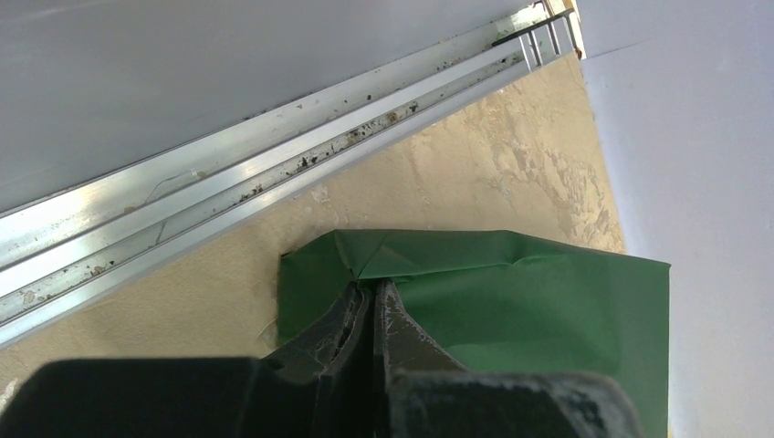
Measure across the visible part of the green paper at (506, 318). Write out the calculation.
Physical size ≈ 21.9 cm
Opposite edges: (278, 272), (668, 352)
Apparent size = √((668 - 278)² + (352 - 272)²) = 398 px
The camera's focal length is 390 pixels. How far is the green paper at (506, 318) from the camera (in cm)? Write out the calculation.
Distance from the camera = focal length × physical size / apparent size = 390 × 21.9 / 398 = 21.5 cm
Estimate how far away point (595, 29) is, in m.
0.34
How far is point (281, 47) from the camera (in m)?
0.24
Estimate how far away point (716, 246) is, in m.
0.35
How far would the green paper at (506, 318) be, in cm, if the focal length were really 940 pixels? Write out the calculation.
Distance from the camera = focal length × physical size / apparent size = 940 × 21.9 / 398 = 51.7 cm
